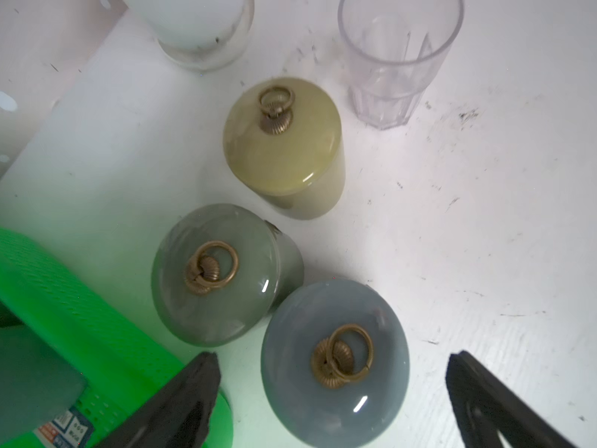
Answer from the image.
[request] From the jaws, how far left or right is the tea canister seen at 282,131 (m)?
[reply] Approximately 0.031 meters left.
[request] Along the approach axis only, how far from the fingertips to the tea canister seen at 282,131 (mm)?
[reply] About 96 millimeters along the axis.
